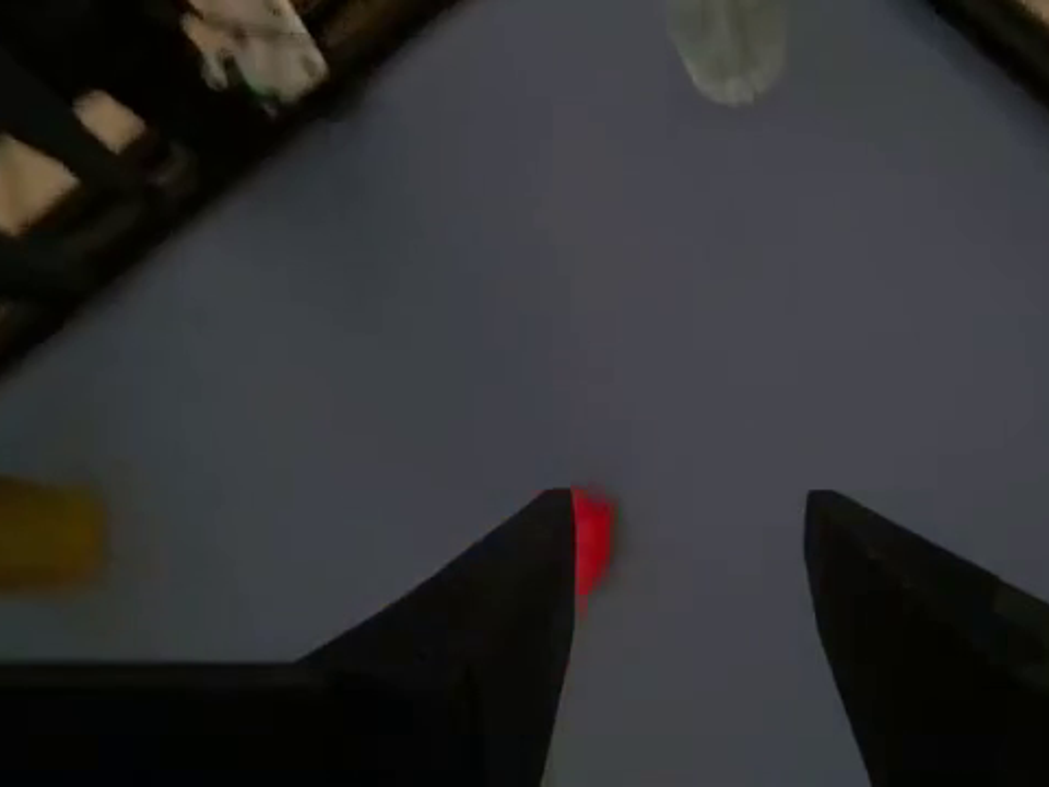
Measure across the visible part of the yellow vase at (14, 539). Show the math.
Actual size ≈ 6.1 cm
Edges: (14, 479), (14, 591)
Apparent size = 591 − 479 = 112 px
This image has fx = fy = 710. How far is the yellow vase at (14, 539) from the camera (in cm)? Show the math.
Depth = focal length × actual size ÷ apparent size = 710 × 6.1 ÷ 112 = 38.7 cm
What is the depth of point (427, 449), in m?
0.39
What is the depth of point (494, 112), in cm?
42.4
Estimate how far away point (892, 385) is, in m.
0.33
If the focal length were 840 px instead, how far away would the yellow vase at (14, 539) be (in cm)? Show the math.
Depth = focal length × actual size ÷ apparent size = 840 × 6.1 ÷ 112 = 45.8 cm
